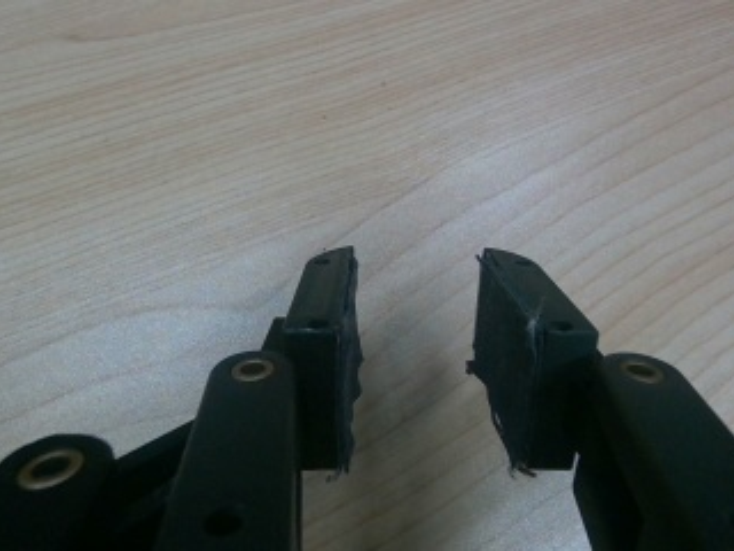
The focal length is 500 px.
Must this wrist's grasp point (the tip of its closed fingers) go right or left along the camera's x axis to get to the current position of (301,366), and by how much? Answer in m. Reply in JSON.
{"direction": "left", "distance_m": 0.021}

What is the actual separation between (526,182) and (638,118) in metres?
0.046

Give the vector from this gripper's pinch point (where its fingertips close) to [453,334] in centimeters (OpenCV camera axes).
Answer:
(1.0, 0.7, 0.9)

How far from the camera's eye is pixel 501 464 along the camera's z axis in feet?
0.362

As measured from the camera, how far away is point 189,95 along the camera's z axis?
0.493 feet

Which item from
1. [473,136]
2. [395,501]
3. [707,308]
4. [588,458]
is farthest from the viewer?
[473,136]

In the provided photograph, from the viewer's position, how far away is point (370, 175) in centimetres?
14.1

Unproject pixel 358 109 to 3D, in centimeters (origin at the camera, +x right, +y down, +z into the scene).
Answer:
(-0.2, -5.0, 15.0)

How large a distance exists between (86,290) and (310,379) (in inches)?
3.10

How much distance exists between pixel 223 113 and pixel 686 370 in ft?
0.469

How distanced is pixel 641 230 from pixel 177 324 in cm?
12.5

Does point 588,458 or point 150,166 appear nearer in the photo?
point 588,458

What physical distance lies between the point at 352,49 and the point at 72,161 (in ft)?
0.296

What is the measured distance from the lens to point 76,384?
115 millimetres

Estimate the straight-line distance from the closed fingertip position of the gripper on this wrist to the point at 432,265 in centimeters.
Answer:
2.0

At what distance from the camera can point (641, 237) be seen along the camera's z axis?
135 millimetres

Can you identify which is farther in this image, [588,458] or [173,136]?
[173,136]

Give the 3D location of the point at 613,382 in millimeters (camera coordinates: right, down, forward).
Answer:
(34, 15, 68)

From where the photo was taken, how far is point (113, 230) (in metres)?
0.131

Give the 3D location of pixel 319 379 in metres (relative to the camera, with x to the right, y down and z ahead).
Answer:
(-0.007, 0.016, 0.076)

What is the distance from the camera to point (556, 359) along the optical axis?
73mm

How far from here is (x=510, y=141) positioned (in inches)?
5.79

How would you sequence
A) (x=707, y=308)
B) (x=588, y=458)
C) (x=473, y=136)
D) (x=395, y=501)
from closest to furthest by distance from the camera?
(x=588, y=458), (x=395, y=501), (x=707, y=308), (x=473, y=136)

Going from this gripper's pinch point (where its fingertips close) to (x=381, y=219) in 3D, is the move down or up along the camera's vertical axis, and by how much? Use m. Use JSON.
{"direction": "up", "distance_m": 0.023}

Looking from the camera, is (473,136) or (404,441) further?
(473,136)

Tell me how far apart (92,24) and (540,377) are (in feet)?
0.568

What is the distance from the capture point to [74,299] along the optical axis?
123mm
